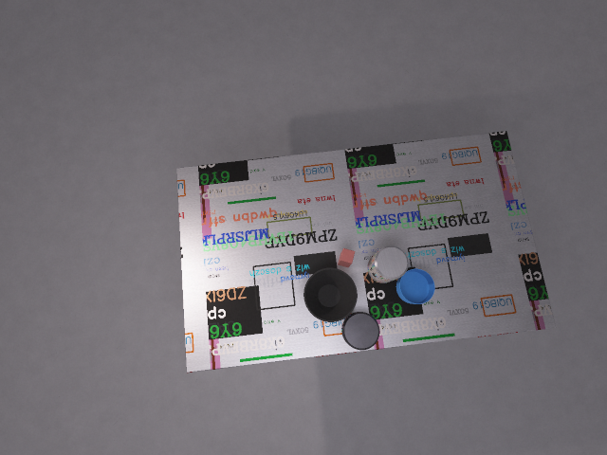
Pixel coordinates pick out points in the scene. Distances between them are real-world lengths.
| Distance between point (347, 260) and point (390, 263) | 9.4 cm |
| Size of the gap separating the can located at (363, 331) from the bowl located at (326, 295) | 1.7 cm |
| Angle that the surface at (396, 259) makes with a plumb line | 90 degrees |
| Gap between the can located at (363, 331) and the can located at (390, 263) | 8.0 cm |
